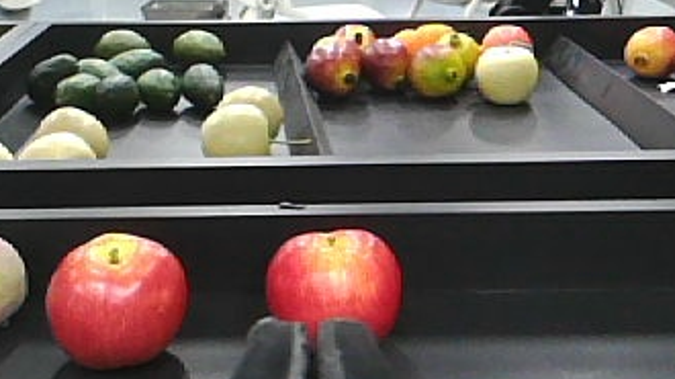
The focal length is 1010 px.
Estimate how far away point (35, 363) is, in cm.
72.4
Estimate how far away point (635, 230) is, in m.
0.812
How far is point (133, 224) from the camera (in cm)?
80.8
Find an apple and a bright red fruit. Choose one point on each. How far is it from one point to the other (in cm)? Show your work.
Apple: pixel (119, 291), depth ≈ 68.2 cm
Bright red fruit: pixel (324, 275), depth ≈ 69.6 cm
Gap in the image plane ≈ 13.8 cm
Depth gap = 69.6 − 68.2 = 1.4 cm
Total distance = √(gap in the image plane² + depth gap²) = √(13.8² + 1.4²) = 13.9 cm
